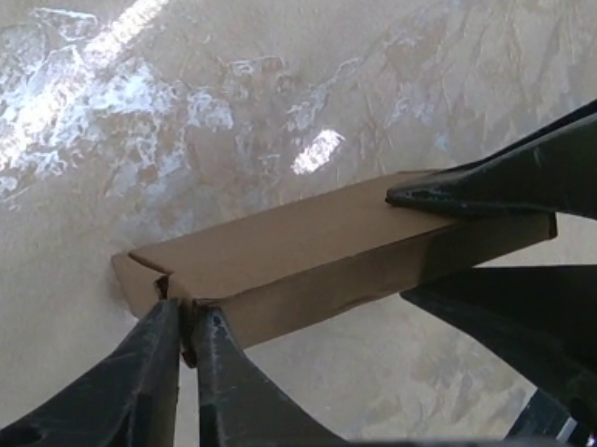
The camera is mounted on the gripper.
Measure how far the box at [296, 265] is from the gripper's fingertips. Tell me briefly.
Straight-line range from the fingertips to the box at [296, 265]: 3.3 centimetres.
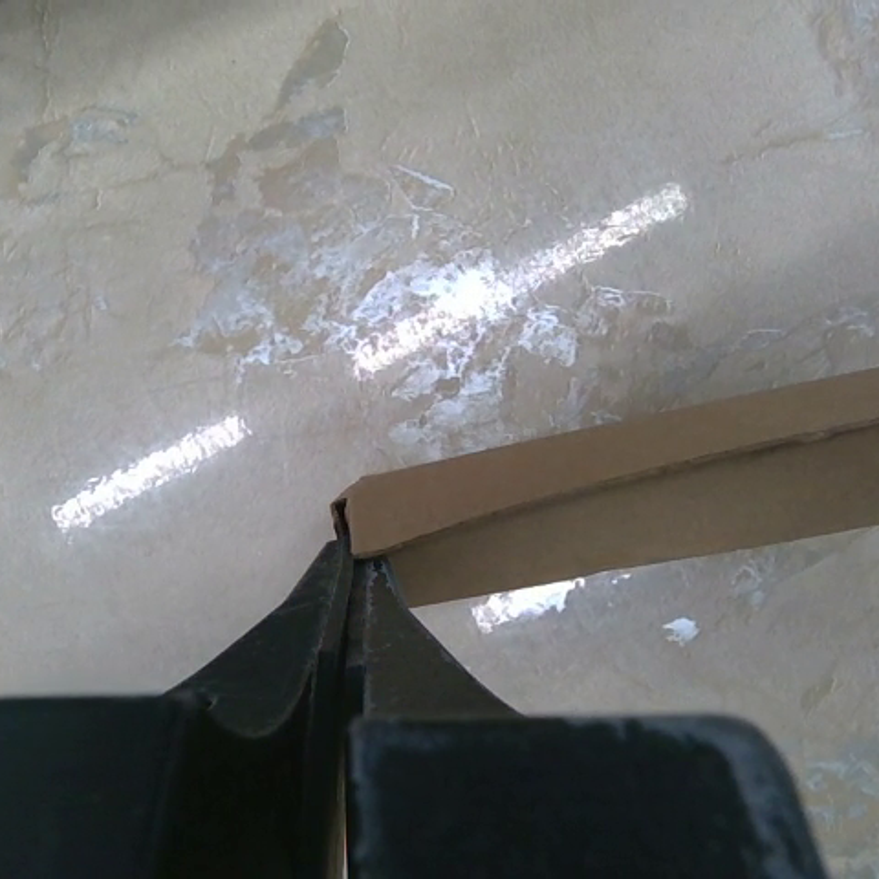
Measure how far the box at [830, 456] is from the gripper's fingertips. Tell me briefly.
Straight-line range from the fingertips to the box at [830, 456]: 9.9 centimetres.
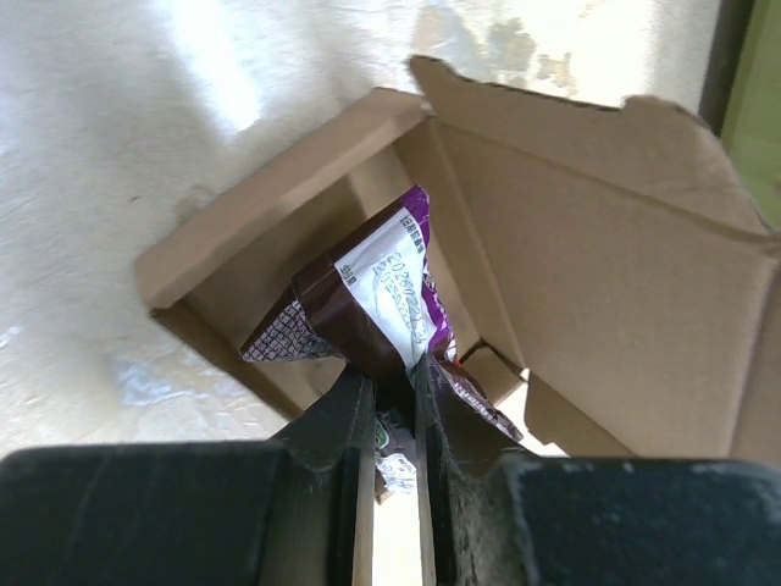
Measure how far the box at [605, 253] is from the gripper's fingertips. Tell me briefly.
Straight-line range from the fingertips to the box at [605, 253]: 7.4 centimetres.
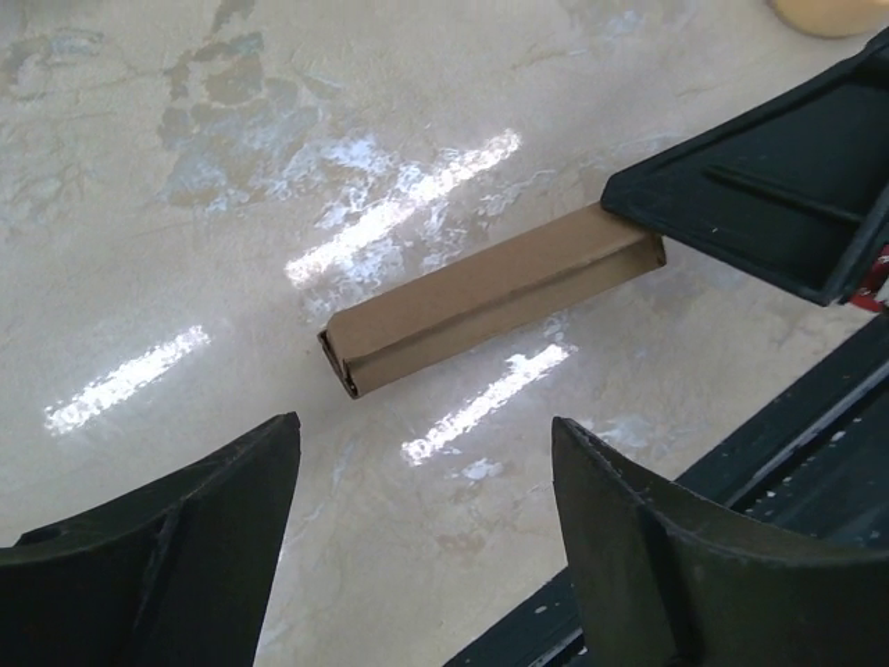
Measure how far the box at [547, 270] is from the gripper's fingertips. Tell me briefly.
Straight-line range from the fingertips to the box at [547, 270]: 7.3 centimetres.
